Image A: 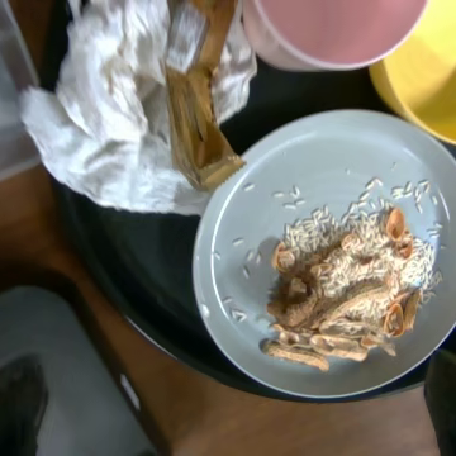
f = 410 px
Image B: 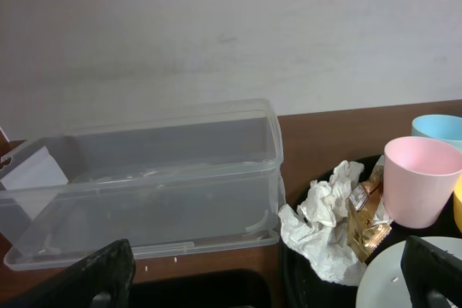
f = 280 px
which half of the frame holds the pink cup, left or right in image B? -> right
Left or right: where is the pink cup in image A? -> right
